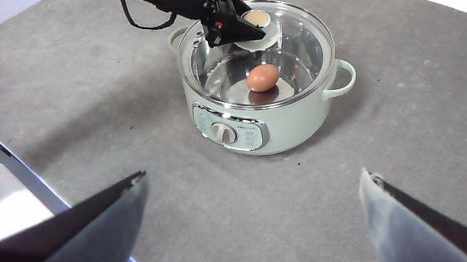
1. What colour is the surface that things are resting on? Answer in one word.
Grey
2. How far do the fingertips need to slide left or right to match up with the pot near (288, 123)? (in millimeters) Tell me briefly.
Should be 40 millimetres to the right.
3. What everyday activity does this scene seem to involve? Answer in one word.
Cooking
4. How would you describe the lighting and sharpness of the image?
Evenly lit, slightly soft
